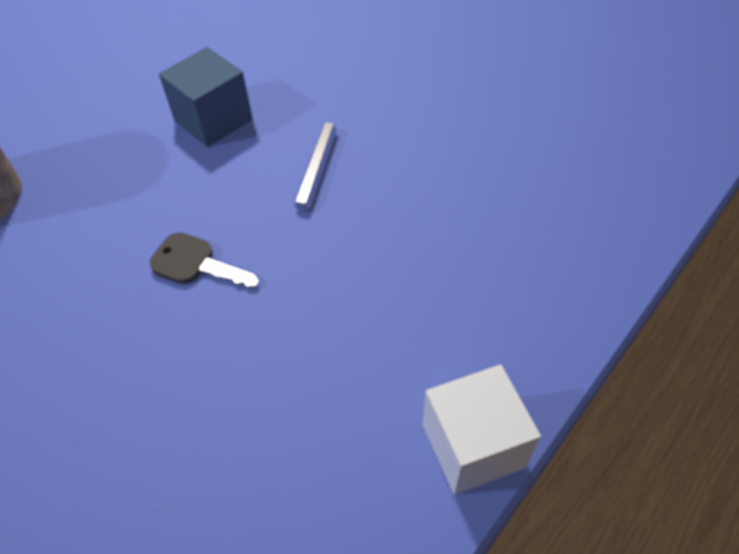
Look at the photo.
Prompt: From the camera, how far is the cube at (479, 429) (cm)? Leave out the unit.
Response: 20.4

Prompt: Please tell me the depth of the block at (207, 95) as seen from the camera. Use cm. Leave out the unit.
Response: 30.2

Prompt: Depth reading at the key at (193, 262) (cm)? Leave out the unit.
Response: 27.4

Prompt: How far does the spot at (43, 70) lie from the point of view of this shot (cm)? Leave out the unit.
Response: 36.1

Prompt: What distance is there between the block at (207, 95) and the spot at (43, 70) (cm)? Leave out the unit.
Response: 12.4

